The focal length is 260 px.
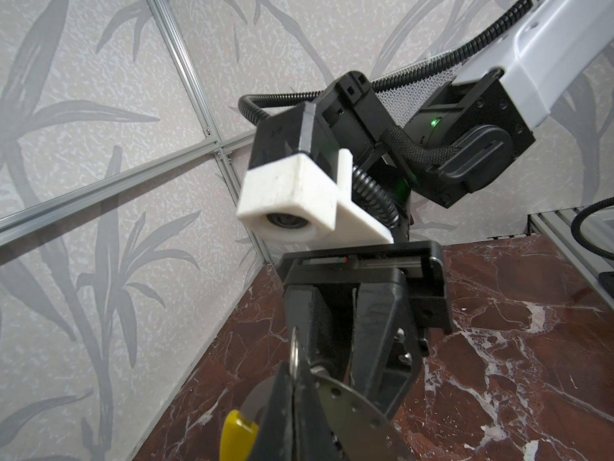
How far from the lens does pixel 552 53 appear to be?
184 millimetres

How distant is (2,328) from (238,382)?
35.6 cm

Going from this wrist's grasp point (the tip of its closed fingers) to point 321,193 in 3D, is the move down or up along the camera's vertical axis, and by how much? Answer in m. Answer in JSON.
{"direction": "up", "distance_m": 0.063}

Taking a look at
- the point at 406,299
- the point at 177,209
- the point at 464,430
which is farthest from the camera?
the point at 177,209

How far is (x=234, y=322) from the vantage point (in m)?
0.641

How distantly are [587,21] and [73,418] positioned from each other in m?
0.723

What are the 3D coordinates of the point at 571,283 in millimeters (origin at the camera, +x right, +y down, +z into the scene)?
(434, 81, 446)

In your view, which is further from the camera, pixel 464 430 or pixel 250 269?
pixel 250 269

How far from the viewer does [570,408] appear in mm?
313

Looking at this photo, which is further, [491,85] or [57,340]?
[57,340]

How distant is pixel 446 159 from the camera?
0.182 meters

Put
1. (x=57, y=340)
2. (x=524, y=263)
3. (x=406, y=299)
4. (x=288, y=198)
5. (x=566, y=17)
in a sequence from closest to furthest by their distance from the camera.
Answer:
(x=288, y=198)
(x=406, y=299)
(x=566, y=17)
(x=57, y=340)
(x=524, y=263)

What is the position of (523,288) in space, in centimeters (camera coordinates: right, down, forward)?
(37.4, 9.3, 46.7)

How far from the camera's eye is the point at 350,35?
570 mm

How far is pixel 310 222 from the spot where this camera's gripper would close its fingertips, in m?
0.054

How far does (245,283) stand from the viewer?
796 millimetres

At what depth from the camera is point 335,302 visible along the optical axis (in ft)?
0.512

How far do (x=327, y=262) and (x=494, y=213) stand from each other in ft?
2.148

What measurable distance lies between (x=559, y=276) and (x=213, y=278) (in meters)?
0.729

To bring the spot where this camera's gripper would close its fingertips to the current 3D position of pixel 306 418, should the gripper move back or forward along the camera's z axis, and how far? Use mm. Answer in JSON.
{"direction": "back", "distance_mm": 27}

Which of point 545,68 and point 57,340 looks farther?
point 57,340

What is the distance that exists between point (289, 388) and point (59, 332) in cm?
50.7

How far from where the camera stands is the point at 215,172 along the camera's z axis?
754mm

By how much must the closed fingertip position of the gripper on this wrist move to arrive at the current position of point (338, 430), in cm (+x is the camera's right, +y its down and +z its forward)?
(1.7, 2.2, 0.8)

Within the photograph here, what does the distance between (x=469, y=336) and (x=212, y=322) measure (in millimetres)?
563

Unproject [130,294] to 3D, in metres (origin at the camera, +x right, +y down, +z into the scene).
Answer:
(-0.350, 0.118, 0.495)

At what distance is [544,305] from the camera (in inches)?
16.82
